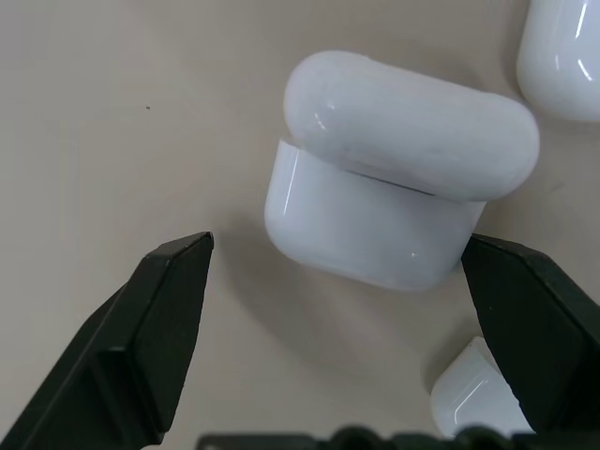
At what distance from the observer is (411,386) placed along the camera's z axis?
11.2cm

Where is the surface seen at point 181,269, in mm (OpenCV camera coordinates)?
(-24, 9, 76)

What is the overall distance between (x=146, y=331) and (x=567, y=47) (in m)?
0.095

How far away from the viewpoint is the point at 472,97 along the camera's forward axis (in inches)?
2.62

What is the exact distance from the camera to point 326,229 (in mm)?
82

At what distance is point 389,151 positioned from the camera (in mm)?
67

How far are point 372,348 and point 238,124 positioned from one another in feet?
0.240

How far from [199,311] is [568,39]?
9.5 centimetres

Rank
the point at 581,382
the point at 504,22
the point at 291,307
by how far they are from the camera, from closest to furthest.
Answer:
the point at 581,382 < the point at 504,22 < the point at 291,307

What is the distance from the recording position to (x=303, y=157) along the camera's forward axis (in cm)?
7.8

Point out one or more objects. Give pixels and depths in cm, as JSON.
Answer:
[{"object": "white case", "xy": [394, 172], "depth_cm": 7.2}]

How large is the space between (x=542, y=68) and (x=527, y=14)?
0.055ft

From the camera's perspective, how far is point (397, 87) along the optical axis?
0.065 m

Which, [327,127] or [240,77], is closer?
[327,127]

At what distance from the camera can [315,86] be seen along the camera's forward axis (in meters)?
0.065

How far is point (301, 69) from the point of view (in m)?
0.068

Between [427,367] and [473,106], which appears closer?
[473,106]

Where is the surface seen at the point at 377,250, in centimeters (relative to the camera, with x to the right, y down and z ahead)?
(1.7, 0.5, 8.2)
